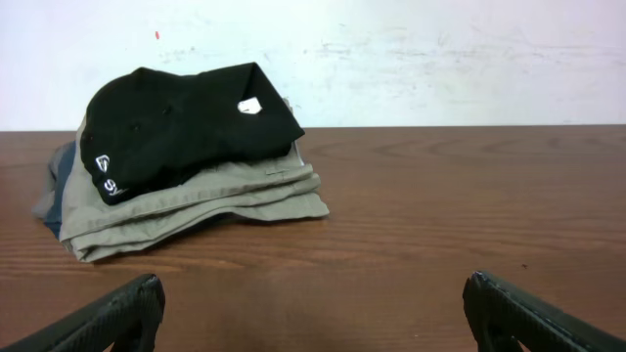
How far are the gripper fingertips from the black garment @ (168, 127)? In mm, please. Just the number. 295
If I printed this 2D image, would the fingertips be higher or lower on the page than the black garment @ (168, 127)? lower
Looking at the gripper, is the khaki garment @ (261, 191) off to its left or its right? left
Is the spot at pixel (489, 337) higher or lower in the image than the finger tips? lower
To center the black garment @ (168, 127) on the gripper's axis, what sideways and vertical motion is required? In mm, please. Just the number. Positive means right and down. [-154, 28]
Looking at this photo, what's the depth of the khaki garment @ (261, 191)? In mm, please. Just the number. 356
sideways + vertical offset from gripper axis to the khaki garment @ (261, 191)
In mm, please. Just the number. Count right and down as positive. [-60, 99]
